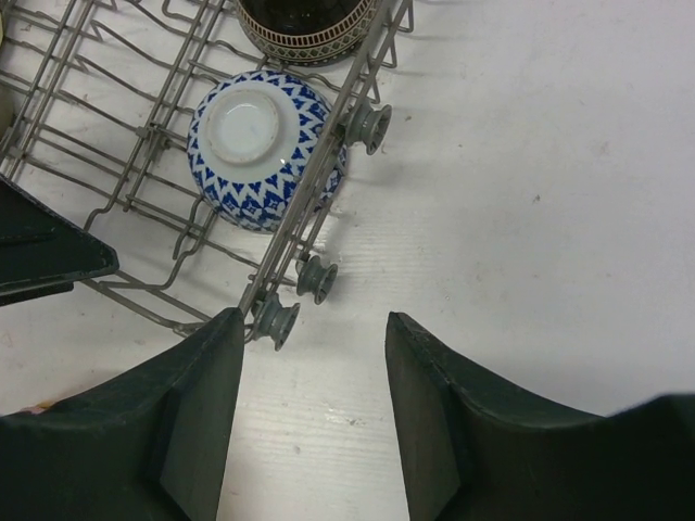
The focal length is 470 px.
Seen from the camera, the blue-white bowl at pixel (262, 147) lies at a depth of 292 mm.
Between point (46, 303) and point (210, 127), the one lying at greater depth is point (46, 303).
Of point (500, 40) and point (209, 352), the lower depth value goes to point (209, 352).
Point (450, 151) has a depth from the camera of 339 mm.
